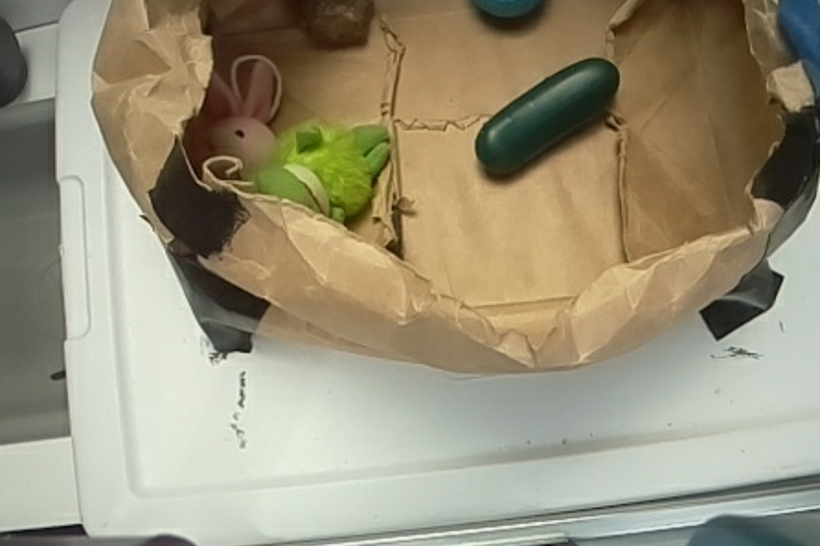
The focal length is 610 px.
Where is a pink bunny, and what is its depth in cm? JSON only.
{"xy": [243, 114], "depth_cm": 28.1}
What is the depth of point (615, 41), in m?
0.281
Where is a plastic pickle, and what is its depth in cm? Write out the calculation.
Position in the image: (545, 118)
Edges: (479, 161), (617, 70)
Span in pixels = √((617 - 479)² + (161 - 70)²) = 165 px
True span ≈ 7.4 cm
Distance from the camera = focal length · true span / span in pixels = 610 · 7.4 / 165 = 27.4 cm
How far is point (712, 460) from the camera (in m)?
0.274
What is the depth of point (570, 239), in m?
0.283
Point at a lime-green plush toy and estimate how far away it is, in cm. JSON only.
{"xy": [324, 168], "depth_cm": 25.5}
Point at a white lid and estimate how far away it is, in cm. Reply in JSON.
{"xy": [515, 423], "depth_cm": 27.7}
